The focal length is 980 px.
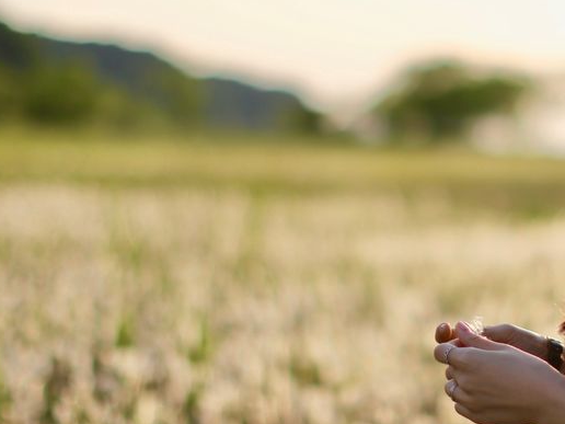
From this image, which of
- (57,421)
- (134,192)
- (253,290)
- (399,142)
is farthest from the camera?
(399,142)

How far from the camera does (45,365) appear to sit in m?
5.74

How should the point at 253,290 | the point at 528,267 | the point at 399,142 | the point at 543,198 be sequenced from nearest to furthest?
the point at 253,290, the point at 528,267, the point at 543,198, the point at 399,142

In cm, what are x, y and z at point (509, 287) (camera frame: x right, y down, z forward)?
(220, 74, 935)

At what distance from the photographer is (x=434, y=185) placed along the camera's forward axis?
25.4 meters

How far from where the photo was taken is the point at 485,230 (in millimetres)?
14835

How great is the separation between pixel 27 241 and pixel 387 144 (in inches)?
1918

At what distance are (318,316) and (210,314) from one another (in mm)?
842

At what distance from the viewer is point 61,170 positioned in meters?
21.2

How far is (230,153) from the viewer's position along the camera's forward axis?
107 ft

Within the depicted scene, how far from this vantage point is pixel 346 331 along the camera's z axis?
743 centimetres

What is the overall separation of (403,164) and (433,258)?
75.7ft

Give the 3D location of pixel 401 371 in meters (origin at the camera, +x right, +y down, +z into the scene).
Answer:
(0.76, 1.02, 6.26)

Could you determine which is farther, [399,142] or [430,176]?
[399,142]

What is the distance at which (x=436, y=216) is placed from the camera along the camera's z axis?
17404mm

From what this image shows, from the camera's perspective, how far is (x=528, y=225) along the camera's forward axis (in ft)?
53.4

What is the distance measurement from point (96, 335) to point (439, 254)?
5.60m

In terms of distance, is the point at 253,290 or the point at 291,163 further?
the point at 291,163

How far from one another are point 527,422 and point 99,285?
695cm

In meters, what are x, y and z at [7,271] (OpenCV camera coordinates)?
(-2.32, 0.49, 8.95)

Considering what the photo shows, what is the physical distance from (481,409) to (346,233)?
40.4ft

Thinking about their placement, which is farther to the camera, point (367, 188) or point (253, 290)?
point (367, 188)

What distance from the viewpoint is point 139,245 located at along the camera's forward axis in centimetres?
1118
